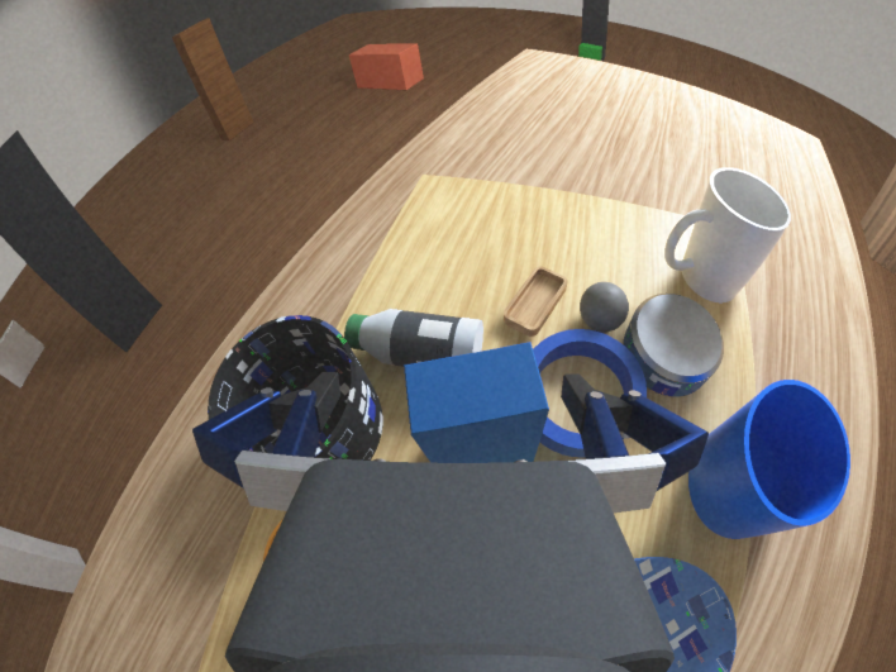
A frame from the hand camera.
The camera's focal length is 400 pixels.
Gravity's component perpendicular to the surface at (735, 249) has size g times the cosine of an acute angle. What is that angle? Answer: 88 degrees
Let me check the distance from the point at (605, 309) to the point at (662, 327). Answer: 5cm
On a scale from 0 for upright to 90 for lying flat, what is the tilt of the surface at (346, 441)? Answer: 2 degrees
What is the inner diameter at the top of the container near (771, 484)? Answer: 9cm
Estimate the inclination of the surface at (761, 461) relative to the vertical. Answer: 90 degrees
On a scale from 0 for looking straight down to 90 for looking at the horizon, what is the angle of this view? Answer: 32 degrees
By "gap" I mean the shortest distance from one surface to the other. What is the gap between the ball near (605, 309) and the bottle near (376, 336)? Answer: 8cm
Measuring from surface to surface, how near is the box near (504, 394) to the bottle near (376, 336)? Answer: 4cm
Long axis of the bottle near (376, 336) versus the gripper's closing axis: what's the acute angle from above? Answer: 13 degrees
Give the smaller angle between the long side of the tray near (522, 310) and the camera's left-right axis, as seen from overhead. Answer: 54 degrees
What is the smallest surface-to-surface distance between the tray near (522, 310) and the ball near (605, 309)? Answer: 2cm
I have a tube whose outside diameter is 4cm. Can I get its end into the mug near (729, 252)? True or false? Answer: True
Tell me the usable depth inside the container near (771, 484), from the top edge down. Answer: 8cm
